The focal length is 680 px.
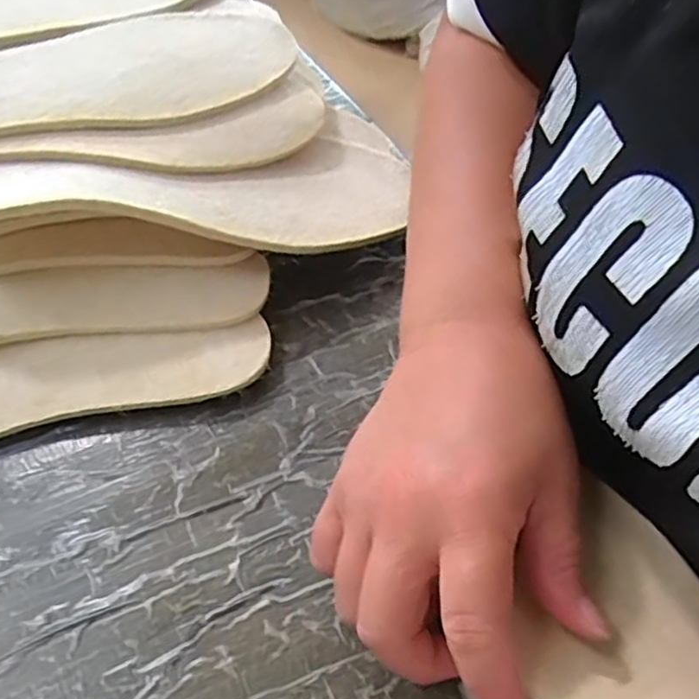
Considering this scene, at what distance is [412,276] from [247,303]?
0.097m

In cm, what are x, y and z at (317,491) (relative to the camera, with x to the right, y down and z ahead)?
(-1.5, 6.6, 31.5)

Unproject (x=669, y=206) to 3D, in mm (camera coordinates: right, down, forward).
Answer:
(92, -41, 212)

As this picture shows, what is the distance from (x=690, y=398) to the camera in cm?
21.2

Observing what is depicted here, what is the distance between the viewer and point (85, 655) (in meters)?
0.261

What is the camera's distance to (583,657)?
23.8 centimetres

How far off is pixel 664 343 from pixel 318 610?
0.166 m

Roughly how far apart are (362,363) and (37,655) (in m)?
0.206

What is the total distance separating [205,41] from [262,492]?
10.81 inches

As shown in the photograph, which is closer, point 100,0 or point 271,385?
point 271,385

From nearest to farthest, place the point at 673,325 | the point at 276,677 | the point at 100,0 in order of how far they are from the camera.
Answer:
the point at 673,325 → the point at 276,677 → the point at 100,0

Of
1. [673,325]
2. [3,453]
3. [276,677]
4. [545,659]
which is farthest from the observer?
[3,453]

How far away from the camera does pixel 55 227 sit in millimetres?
369

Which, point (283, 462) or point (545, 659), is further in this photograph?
point (283, 462)

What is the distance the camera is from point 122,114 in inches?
14.53

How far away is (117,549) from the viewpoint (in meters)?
0.291

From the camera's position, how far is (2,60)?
38.0cm

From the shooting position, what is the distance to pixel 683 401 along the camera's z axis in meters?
0.213

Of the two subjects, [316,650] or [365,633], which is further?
[316,650]

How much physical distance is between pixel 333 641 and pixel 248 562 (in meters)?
0.050

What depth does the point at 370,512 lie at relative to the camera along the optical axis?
242 mm

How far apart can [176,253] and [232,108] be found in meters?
0.095

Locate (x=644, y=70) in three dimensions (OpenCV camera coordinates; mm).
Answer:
(88, -83, 223)
